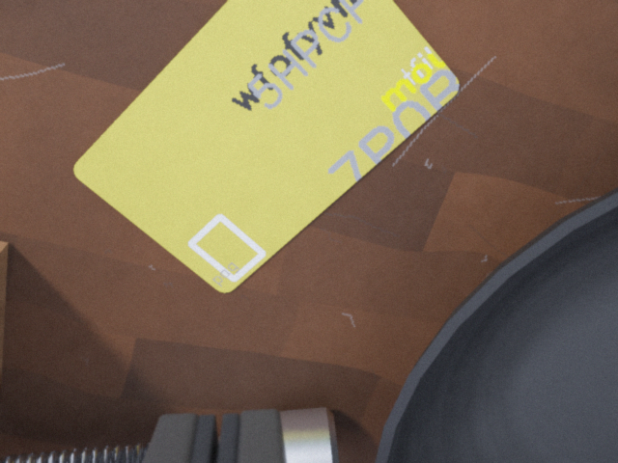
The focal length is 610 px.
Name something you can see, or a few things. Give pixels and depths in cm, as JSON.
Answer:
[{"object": "card", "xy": [265, 126], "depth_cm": 15.2}]

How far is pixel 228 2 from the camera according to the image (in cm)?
13.8

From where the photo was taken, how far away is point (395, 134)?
155 millimetres

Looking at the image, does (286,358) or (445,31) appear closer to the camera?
(445,31)

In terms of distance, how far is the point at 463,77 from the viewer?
150 millimetres

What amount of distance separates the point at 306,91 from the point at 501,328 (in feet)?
0.291

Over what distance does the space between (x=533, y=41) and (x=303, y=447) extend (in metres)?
0.124

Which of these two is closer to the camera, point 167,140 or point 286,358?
point 167,140

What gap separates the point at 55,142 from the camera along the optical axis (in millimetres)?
152

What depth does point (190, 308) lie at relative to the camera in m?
0.176

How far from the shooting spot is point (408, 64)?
14.7 cm

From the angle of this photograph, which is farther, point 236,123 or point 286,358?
point 286,358

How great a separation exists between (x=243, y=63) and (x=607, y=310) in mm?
127

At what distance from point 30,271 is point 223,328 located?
0.183ft

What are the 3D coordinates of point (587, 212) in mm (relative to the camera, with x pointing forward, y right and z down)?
(124, 57, -4)

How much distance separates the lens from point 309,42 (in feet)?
0.471

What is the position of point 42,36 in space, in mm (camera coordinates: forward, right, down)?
(140, -61, -45)

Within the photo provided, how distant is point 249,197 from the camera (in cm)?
16.1
